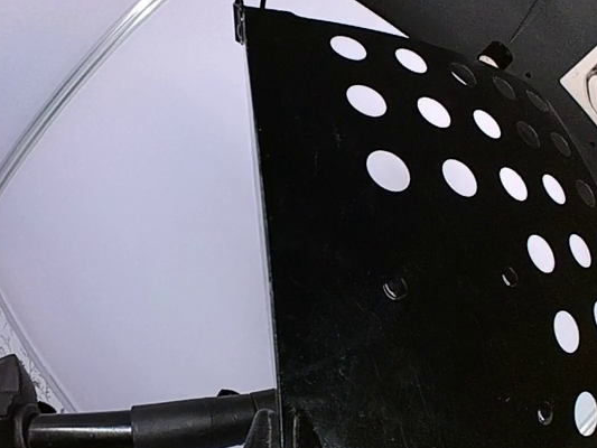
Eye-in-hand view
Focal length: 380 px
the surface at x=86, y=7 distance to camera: 56.9 cm
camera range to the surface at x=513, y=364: 12.0 cm
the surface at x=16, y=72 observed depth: 54.4 cm
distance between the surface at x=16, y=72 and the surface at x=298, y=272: 74.8 cm
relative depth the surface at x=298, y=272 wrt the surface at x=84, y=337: -50.3 cm
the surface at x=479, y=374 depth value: 11.5 cm
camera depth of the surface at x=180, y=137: 63.4 cm
